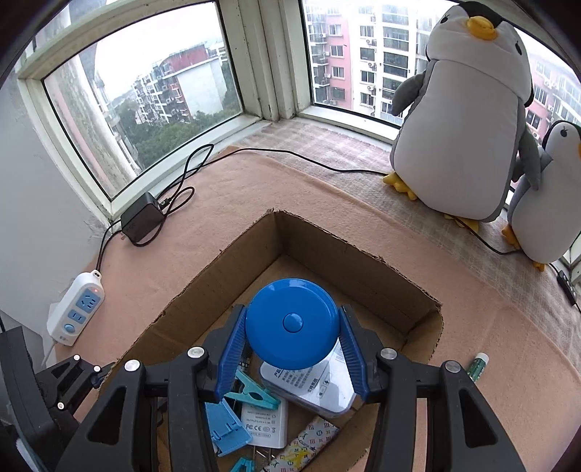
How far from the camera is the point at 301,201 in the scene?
28.8cm

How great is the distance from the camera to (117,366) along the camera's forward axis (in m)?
0.128

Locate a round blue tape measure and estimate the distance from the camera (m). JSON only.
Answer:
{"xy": [292, 322], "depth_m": 0.108}

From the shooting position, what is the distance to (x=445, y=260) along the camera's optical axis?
0.216 meters

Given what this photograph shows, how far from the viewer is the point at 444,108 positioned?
0.534 ft

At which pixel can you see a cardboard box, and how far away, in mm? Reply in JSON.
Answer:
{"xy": [363, 261], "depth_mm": 164}

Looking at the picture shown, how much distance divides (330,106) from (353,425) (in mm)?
536

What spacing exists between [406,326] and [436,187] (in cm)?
17.2

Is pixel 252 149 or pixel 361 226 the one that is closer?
pixel 361 226

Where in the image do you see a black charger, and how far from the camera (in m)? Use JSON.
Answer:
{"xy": [142, 217], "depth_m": 0.275}

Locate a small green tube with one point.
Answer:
(477, 367)

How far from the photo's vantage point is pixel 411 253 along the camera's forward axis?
227mm

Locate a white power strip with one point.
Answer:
(76, 305)

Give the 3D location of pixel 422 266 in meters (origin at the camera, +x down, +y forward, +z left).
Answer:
(0.015, 0.216, -0.143)

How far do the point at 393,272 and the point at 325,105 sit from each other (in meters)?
0.439

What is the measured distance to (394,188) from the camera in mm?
288

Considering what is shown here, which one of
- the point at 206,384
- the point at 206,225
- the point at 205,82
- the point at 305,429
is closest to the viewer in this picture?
the point at 206,384

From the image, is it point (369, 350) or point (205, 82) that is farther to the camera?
point (205, 82)

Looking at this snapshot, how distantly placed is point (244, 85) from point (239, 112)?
2.76 inches

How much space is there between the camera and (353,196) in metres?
0.284

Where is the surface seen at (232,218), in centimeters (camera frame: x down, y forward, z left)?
(-4.5, 28.8, 7.8)

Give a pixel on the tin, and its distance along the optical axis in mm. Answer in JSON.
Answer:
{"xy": [316, 389], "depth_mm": 127}

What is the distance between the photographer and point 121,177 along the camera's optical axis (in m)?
0.322
